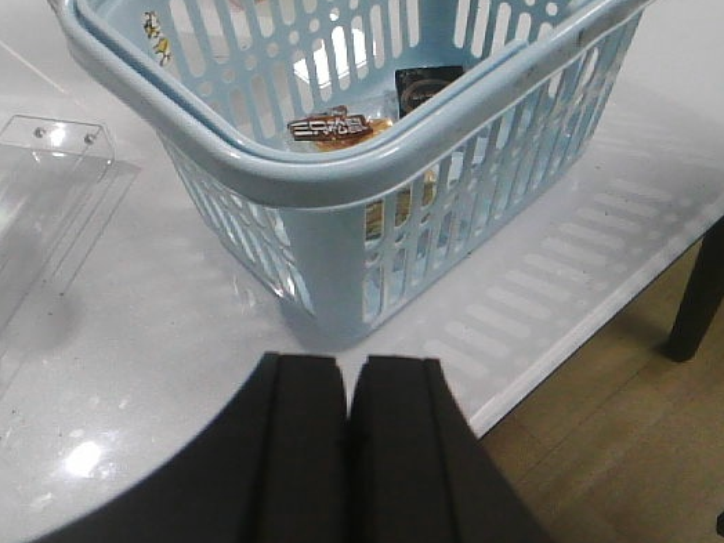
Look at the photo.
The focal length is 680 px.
Which object, pixel column 46, row 260 or pixel column 666, row 354, has more distance to the camera? Answer in JSON.
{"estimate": "pixel column 666, row 354"}
Estimate the depth separation of pixel column 554, row 498 relative to pixel column 346, row 271. Give it in cm. Answer in JSON.
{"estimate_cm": 74.8}
Let me know the depth of pixel column 568, row 492. Give it in cm. Answer in JSON.
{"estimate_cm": 109.7}
I need to know which of pixel column 187, row 174 and pixel column 604, row 491 is farther from the camera. Answer in JSON.
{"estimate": "pixel column 604, row 491"}
Tell me the distance between pixel column 568, row 492 and pixel column 604, row 491. Give it in cm. Answer in JSON.
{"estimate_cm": 5.6}
Measure how far pixel column 46, row 260 and pixel column 666, row 354 are from each other. Give it in cm. Answer in JSON.
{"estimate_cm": 108.2}
